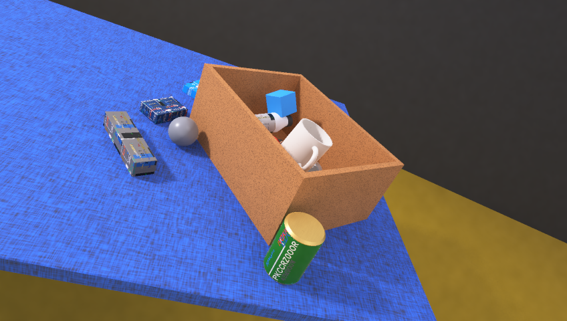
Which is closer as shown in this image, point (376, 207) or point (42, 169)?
point (42, 169)

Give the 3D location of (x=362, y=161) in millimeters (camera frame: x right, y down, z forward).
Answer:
(187, 2, 863)

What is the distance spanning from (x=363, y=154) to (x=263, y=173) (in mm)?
288

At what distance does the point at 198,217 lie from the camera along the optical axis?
68.1 centimetres

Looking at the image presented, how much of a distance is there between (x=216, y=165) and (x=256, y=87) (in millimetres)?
249

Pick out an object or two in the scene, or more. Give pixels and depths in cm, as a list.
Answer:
- mug (307, 144): 72.1 cm
- box (162, 110): 87.8 cm
- cube (281, 102): 87.0 cm
- ball (183, 131): 79.5 cm

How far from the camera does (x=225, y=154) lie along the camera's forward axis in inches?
30.91

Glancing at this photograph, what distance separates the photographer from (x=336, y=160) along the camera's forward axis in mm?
925

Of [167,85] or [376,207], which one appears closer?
[376,207]

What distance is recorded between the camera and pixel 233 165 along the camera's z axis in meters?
0.763

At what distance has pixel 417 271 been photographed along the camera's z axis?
7.227ft

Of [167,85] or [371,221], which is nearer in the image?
[371,221]

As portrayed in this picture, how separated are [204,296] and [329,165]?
0.495 m

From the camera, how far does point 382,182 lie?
78.9 centimetres

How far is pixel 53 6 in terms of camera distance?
118.1 centimetres

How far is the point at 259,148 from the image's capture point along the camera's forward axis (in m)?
0.691

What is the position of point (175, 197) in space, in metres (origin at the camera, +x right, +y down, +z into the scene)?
(-0.207, 0.071, 0.699)

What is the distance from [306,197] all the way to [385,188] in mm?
258
